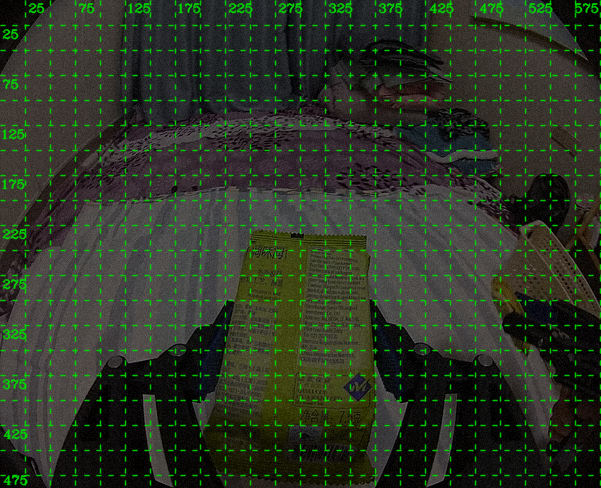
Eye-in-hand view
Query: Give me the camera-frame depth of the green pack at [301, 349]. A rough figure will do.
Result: 9 cm
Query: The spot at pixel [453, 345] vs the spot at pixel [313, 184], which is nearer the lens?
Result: The spot at pixel [453, 345]
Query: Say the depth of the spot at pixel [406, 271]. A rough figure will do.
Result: 31 cm
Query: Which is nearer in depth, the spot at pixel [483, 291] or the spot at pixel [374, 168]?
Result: The spot at pixel [483, 291]
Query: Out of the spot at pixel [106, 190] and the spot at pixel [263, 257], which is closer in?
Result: The spot at pixel [263, 257]
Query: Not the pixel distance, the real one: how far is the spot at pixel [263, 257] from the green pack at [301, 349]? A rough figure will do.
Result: 5 cm
